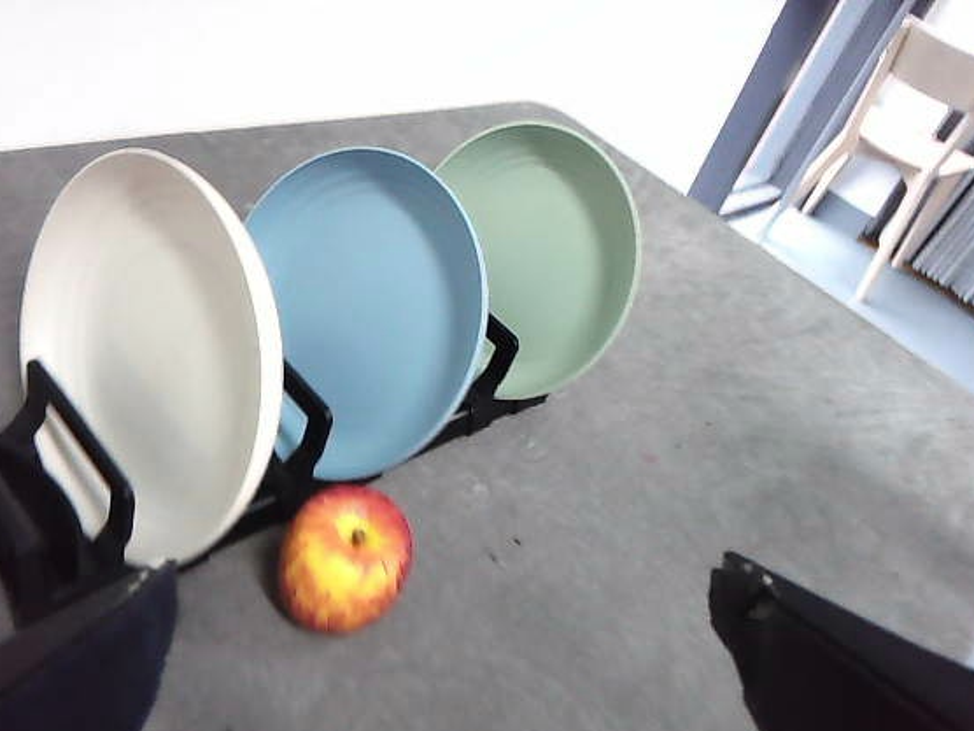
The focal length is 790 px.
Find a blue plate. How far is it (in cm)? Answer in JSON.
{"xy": [368, 246], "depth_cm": 50.3}
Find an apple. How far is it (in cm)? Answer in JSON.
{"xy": [349, 542], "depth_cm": 41.7}
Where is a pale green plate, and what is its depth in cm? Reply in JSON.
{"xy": [547, 200], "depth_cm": 58.7}
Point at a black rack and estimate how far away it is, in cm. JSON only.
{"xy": [18, 509], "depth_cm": 36.6}
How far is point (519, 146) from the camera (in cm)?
58.8
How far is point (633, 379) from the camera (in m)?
0.708
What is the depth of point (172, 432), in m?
0.429
